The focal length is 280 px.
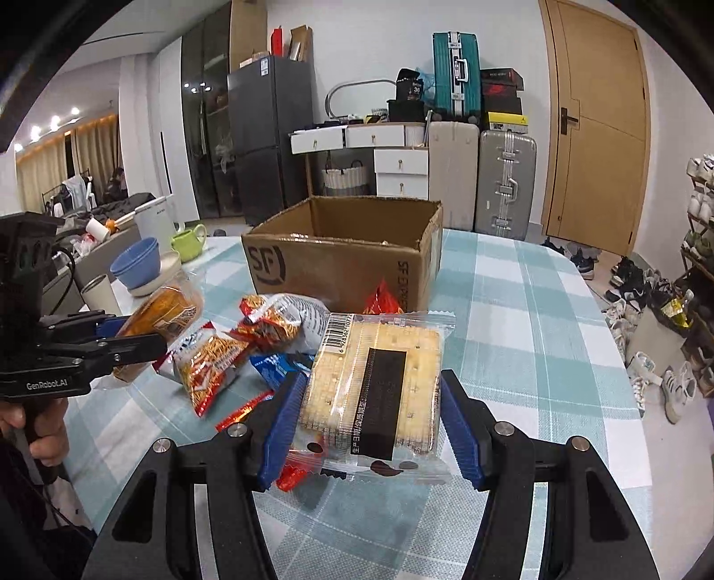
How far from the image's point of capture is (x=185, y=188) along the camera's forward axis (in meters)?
2.78

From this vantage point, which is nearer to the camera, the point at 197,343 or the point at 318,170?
the point at 197,343

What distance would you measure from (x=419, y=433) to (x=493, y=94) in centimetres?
211.4

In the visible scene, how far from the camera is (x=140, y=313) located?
4.93 inches

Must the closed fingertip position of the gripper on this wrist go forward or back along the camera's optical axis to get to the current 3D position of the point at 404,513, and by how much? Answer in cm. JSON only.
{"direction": "forward", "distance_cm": 2.1}

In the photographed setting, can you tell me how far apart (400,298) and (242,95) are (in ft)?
8.94

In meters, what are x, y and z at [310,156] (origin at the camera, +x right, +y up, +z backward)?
(-0.552, 1.436, -2.248)

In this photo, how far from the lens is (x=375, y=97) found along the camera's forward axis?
1.87 meters

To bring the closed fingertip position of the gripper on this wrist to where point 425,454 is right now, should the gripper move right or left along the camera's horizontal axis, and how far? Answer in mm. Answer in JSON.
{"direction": "right", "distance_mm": 22}

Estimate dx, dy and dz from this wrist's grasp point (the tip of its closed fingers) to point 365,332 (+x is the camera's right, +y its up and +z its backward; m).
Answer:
(-0.003, 0.025, -0.005)

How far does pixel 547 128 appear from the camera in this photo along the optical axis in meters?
1.49

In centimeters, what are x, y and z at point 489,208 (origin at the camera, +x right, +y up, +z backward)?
(82.0, 69.1, -165.8)

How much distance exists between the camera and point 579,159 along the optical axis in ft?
4.87

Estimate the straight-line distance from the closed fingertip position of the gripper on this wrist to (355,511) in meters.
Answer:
0.11

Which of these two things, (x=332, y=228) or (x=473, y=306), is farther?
(x=332, y=228)

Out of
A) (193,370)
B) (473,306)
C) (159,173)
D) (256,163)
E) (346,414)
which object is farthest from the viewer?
(159,173)

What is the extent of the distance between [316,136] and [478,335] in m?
2.25

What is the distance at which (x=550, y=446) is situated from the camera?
6.4cm

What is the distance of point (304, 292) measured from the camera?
1.011ft

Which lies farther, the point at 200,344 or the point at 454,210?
the point at 454,210

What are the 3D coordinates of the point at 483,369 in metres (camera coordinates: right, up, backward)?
(0.116, -0.062, -0.257)

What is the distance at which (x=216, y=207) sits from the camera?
2898mm

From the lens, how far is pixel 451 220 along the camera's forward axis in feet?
6.08

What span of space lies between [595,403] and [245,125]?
2846mm

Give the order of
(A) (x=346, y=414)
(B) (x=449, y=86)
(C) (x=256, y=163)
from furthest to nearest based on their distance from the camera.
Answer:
(C) (x=256, y=163)
(B) (x=449, y=86)
(A) (x=346, y=414)

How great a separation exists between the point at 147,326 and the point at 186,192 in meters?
3.88

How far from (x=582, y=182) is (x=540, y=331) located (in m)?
2.28
